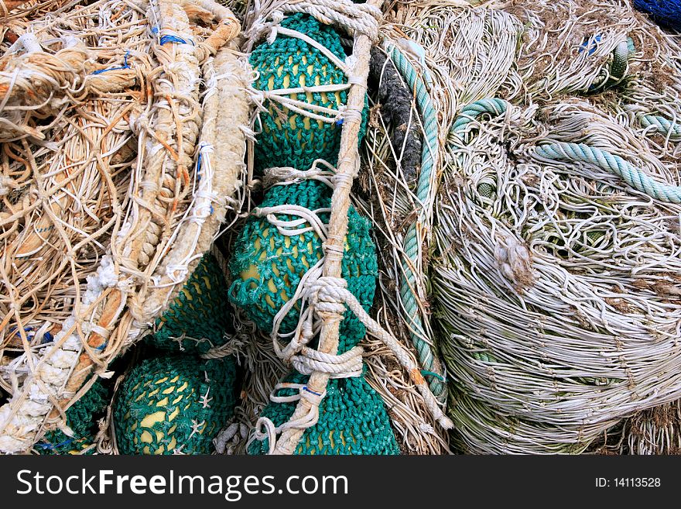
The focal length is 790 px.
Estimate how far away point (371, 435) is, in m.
1.100
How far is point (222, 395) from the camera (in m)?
1.200
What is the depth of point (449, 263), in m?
1.173
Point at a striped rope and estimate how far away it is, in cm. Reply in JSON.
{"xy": [420, 221], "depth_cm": 117.6}
